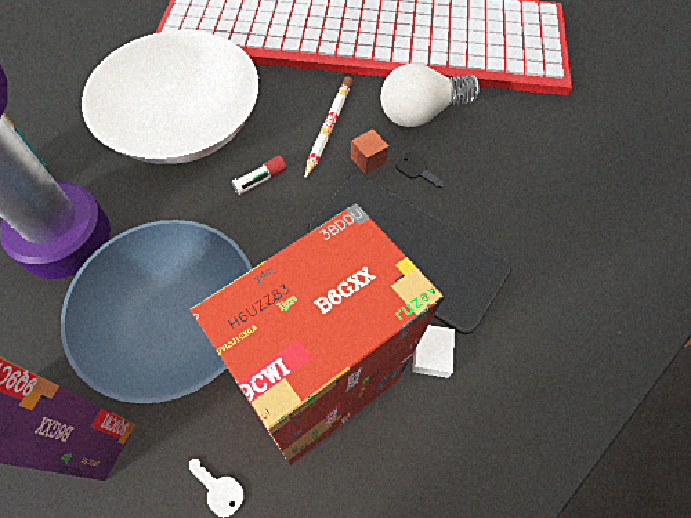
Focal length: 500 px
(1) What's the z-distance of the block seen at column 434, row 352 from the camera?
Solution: about 36.9 centimetres
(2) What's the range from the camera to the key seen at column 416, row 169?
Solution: about 45.9 centimetres
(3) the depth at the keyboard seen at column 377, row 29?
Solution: about 52.9 centimetres
